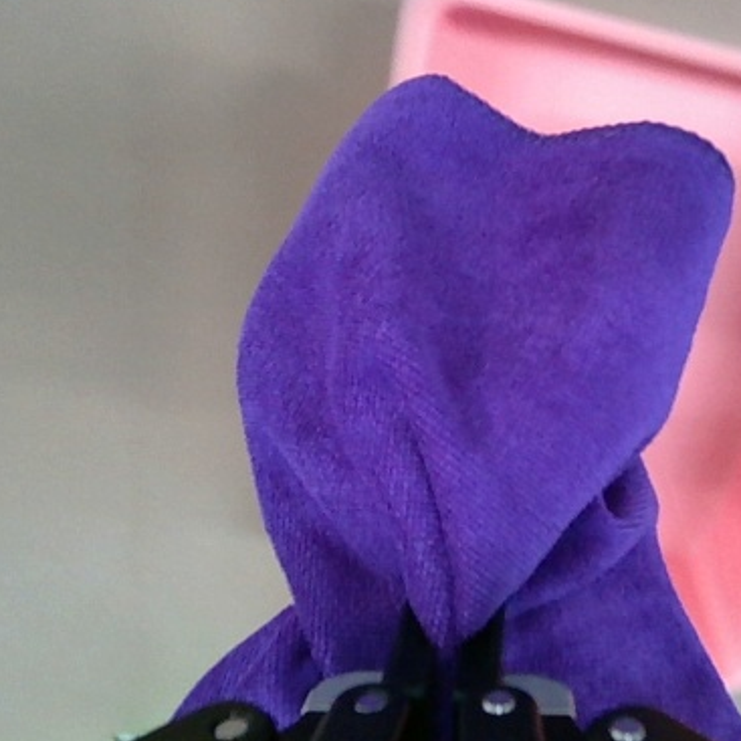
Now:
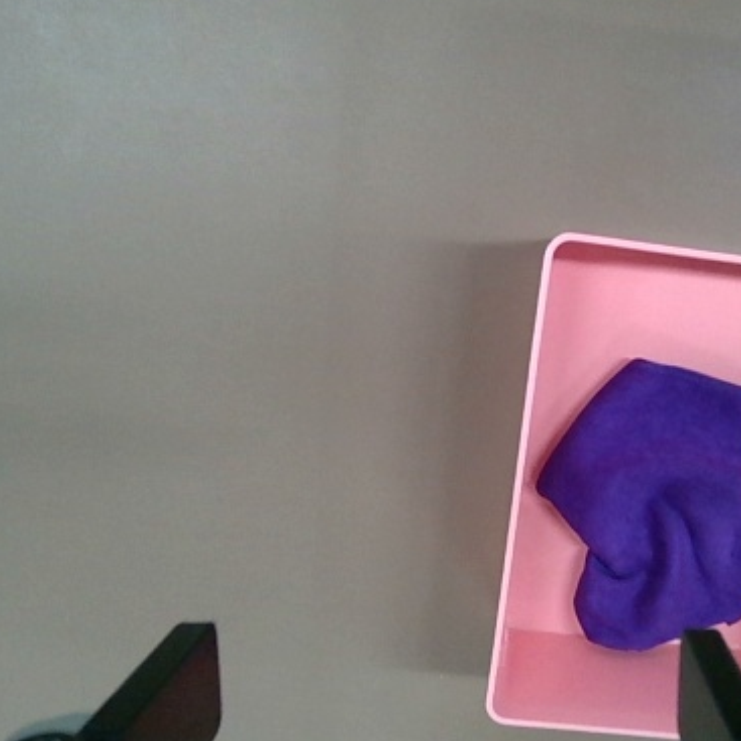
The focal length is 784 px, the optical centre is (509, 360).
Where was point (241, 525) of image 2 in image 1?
[33, 362]
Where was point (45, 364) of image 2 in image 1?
out of view
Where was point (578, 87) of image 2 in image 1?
out of view
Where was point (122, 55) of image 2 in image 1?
out of view
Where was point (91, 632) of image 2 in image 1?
out of view
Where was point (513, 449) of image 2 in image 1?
hidden
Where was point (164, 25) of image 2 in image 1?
out of view
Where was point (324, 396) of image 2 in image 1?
[128, 202]
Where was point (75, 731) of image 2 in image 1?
on the gripper
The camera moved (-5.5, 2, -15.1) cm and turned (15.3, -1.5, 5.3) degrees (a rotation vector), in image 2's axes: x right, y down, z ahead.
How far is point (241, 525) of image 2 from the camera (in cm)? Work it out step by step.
Same point in image 1: (33, 362)
Lens distortion: small
Without the rotation = (33, 362) rotated by (-15.3, 1.5, -5.3) degrees = (52, 620)
Shift in x = 52 - 241 = -189 px
Pixels from centre = 52 - 509 = -457 px
Depth = (focal length · move right - pixels from centre · move ahead) / shift = (784 · (-5.5) - (-457) · (-15.1)) / (-189) = (-4312 - 6900.7) / (-189) = -11212.7 / (-189) = 59.3 cm
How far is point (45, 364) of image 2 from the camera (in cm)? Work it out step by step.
Same point in image 1: out of view, so can't triangulate
Estimated depth ≈ 55.2 cm
